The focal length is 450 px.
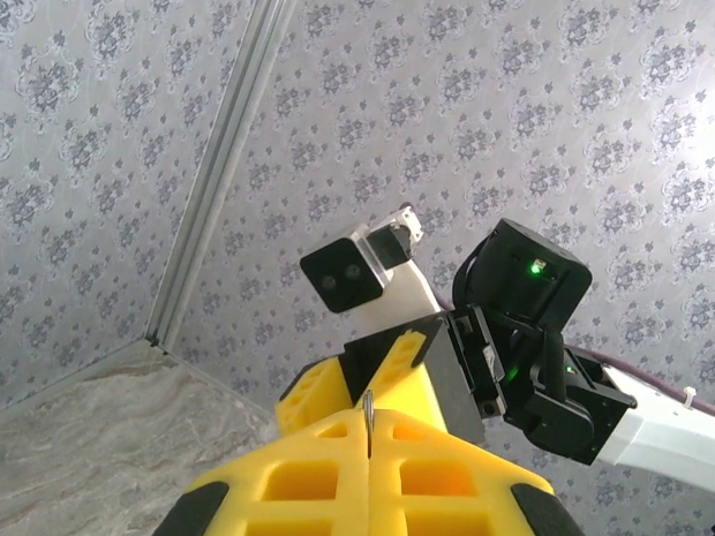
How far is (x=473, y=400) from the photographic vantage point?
0.703 feet

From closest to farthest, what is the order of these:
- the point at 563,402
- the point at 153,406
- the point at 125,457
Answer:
the point at 563,402
the point at 125,457
the point at 153,406

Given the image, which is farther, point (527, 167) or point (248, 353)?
point (248, 353)

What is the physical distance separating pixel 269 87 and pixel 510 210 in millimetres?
425

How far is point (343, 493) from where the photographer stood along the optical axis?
2.44 inches

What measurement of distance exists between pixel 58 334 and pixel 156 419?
0.604ft

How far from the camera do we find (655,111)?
0.588 meters

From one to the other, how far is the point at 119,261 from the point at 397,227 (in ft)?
1.873

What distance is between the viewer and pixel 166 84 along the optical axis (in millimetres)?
586

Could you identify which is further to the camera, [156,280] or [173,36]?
[156,280]

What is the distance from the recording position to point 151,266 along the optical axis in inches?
30.18

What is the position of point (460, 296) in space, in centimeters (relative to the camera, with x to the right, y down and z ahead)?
(7.0, 1.9, 30.6)

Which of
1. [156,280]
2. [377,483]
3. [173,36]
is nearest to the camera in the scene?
[377,483]

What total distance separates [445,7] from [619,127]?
292 millimetres

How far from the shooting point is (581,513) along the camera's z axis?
74.4cm

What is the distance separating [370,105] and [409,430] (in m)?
0.667

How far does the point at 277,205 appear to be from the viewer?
769 mm

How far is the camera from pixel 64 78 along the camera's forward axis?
17.83 inches

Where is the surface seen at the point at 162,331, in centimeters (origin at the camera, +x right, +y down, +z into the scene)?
(-37.5, 12.2, 87.0)

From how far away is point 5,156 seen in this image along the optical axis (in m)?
0.438

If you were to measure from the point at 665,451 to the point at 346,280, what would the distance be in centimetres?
23.8

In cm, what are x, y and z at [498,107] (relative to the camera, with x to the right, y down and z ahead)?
(20.2, -22.9, 64.0)

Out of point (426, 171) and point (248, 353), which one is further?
point (248, 353)
